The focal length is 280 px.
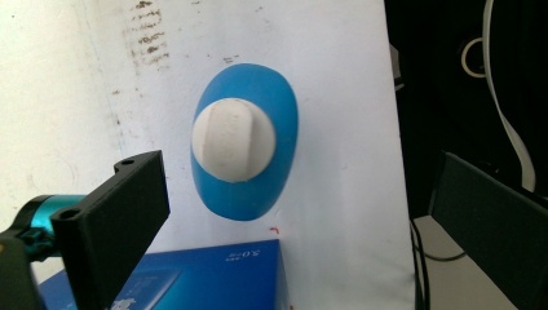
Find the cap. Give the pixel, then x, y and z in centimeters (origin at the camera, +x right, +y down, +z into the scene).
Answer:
[234, 138], at (-1.4, -0.6, 10.0)

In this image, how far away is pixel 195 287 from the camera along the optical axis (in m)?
0.238

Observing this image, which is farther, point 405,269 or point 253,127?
point 405,269

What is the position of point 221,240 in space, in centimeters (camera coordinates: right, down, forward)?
(-5.9, 9.7, 31.7)

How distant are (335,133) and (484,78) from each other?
24.4cm

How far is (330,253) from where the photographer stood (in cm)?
31.3

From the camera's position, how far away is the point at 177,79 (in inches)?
11.64

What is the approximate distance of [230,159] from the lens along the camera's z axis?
103mm

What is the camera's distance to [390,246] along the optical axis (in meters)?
0.309

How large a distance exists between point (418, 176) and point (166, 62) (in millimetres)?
373

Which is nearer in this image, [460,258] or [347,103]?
[347,103]

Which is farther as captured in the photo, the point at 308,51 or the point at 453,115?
the point at 453,115

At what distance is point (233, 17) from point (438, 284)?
1151mm

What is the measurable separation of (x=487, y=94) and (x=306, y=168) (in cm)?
28.1

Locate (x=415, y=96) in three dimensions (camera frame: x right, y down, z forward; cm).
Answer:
(20.2, -8.4, 40.0)

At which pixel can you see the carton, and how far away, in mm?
(213,277), 252 mm

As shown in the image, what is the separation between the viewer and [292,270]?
0.317 m

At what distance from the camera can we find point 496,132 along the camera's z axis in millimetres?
379

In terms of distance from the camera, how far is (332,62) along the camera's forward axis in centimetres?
28.7
